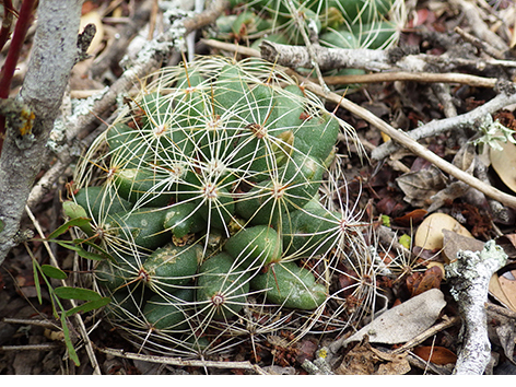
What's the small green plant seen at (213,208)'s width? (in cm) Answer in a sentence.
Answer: That'd be about 8.2 cm.
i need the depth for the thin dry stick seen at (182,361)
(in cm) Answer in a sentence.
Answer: It's roughly 18.8 cm from the lens.
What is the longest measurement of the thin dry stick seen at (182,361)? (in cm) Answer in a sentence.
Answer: I make the thin dry stick seen at (182,361) about 4.6 cm.
